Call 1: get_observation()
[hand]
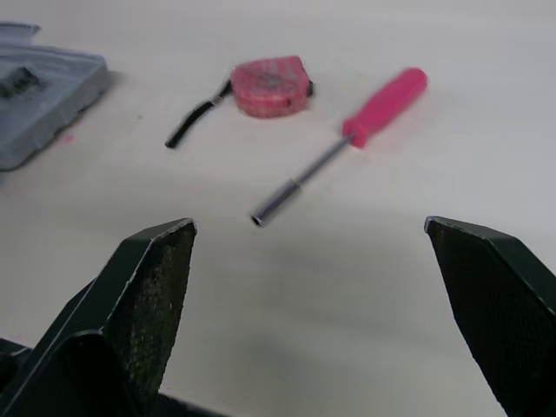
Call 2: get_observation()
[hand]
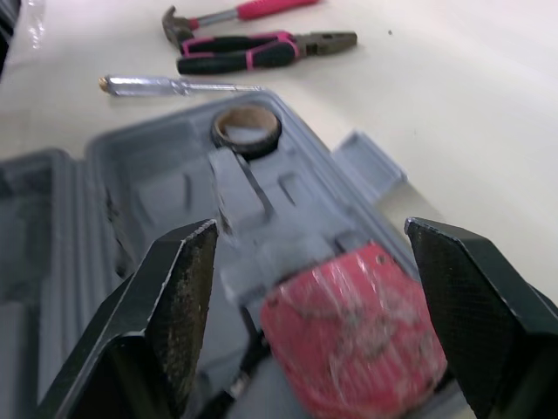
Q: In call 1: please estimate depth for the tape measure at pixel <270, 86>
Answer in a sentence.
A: The depth is 255 millimeters.
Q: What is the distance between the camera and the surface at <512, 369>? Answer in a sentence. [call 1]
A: The depth is 65 millimeters.
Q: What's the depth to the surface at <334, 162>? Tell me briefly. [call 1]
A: 223 millimeters.
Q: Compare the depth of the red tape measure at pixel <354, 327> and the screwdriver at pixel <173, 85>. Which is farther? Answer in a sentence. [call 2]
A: That's the screwdriver.
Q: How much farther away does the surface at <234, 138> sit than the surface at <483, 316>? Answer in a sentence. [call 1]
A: I'd say 166 millimeters.
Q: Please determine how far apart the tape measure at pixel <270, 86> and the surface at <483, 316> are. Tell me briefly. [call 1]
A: approx 220 millimeters
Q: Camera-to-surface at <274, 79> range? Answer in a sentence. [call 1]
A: The surface at <274, 79> sits about 261 millimeters away.
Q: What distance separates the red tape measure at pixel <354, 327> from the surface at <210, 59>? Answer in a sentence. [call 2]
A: They're about 237 millimeters apart.
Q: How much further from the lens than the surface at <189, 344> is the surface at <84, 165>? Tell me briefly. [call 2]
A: Approximately 117 millimeters.
